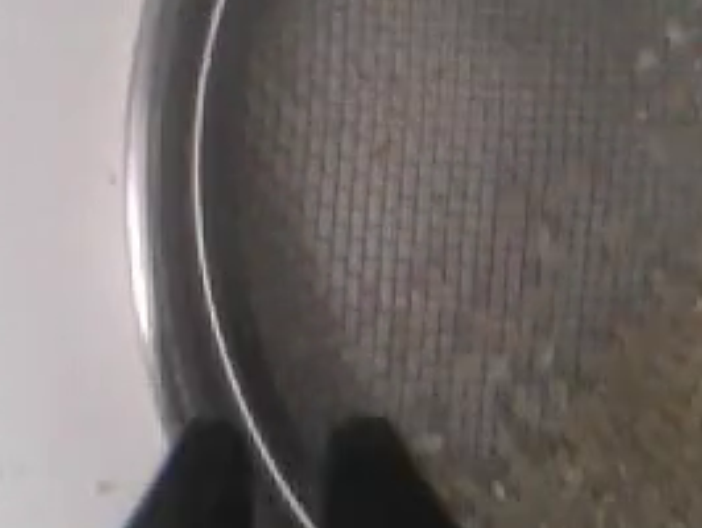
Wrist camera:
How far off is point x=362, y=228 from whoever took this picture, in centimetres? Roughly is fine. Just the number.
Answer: 20
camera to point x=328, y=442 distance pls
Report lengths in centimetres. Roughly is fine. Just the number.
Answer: 19
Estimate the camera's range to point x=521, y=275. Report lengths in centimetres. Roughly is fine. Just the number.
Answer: 21
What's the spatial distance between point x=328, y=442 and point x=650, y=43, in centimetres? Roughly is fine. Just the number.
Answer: 8
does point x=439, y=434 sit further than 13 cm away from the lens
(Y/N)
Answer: Y
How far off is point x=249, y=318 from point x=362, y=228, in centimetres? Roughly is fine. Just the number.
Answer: 2
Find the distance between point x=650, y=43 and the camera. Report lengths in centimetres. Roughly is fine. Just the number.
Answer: 20
